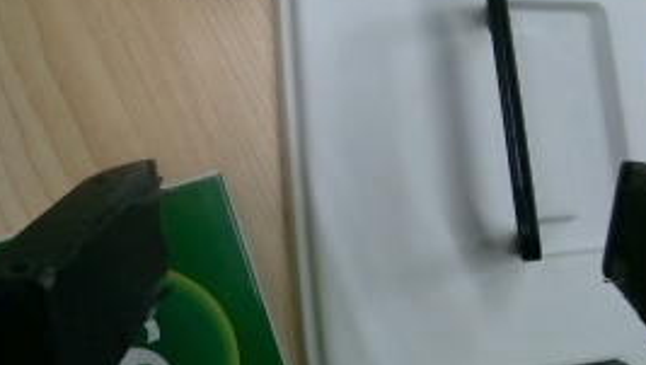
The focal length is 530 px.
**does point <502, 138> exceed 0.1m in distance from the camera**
yes

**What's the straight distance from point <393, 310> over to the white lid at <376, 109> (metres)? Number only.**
0.076

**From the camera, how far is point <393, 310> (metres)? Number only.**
0.196

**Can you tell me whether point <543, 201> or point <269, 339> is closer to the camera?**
point <269, 339>

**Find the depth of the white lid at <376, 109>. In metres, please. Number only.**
0.205

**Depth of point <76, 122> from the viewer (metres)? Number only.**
0.212

